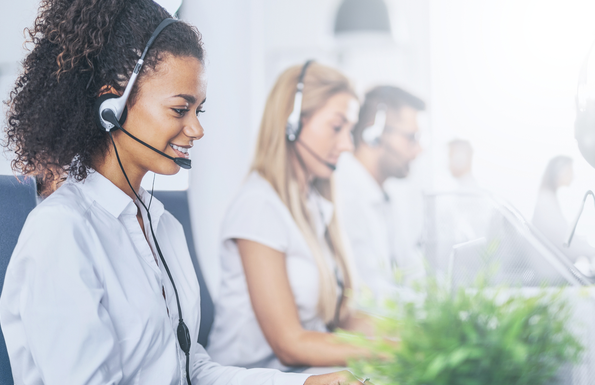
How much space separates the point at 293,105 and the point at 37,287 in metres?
0.97

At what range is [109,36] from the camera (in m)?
0.92

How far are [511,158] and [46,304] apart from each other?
348 cm

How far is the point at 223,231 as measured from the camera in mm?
1490

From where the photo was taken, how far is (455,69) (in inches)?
160

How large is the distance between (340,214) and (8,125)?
3.61 feet

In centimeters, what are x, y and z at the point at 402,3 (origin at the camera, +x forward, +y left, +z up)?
(418, -77, 139)

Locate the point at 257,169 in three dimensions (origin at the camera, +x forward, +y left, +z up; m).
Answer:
(1.59, 0.11, 0.06)

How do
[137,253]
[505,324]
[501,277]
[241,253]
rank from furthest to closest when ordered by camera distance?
1. [241,253]
2. [137,253]
3. [501,277]
4. [505,324]

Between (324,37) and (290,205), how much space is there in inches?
113

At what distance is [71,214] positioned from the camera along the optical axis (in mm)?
813

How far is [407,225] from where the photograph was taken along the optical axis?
157 inches

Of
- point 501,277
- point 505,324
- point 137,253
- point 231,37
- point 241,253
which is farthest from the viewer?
point 231,37

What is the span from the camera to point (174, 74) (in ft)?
3.15

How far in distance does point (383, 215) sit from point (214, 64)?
1.67m

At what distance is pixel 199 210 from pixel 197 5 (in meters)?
0.73

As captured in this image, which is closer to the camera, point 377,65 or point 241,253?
point 241,253

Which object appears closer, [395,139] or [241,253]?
[241,253]

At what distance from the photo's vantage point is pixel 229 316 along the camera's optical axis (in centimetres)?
151

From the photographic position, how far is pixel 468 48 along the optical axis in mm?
4061

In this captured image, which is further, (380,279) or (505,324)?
(380,279)

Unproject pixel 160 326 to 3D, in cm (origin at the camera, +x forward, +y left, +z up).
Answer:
(90, 21, -21)

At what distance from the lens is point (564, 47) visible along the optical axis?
149 inches
